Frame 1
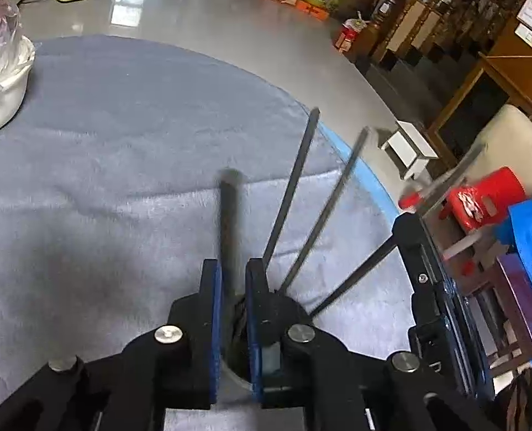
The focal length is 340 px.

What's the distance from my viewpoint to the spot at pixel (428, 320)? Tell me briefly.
0.131 metres from the camera.
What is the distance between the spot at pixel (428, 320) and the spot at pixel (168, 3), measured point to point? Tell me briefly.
Roughly 2.862 metres.
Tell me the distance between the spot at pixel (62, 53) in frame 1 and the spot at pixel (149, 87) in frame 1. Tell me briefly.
Roughly 0.176 metres in a straight line.
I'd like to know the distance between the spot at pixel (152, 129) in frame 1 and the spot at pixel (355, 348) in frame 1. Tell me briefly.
~0.383 metres
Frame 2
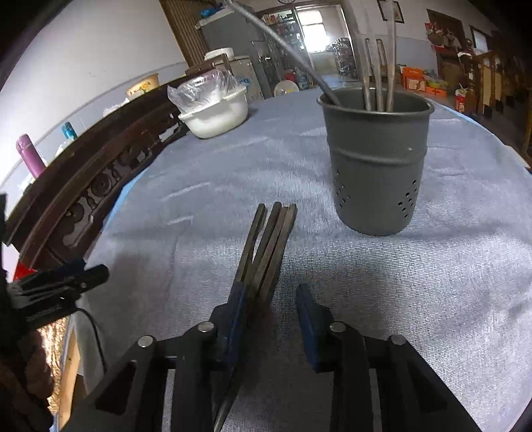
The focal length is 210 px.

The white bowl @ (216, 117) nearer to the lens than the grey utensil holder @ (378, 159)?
No
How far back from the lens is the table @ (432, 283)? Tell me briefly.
Around 0.106 metres.
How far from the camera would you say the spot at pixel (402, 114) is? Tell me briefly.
Around 0.072 metres.
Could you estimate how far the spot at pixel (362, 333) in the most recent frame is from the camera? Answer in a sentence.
That's 0.104 metres.
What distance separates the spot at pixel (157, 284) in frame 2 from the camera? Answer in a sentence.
I'd say 0.177 metres.
